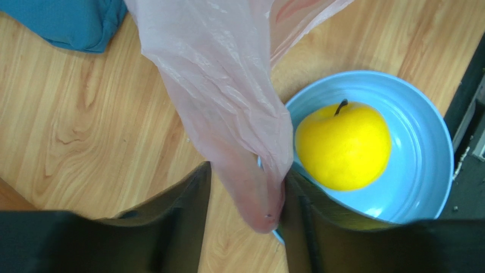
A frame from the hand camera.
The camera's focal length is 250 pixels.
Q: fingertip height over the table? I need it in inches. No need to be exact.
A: 4 in.
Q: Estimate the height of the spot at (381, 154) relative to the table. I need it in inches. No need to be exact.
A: 3 in.
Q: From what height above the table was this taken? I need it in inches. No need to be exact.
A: 10 in.
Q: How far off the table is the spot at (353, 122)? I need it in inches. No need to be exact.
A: 3 in.
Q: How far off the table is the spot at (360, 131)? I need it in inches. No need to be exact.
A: 3 in.
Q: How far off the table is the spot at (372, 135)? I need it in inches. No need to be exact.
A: 3 in.
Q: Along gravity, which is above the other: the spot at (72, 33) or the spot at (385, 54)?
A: The spot at (72, 33).
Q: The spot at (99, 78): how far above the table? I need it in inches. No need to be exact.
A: 0 in.
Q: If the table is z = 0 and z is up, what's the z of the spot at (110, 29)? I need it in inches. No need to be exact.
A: 1 in.
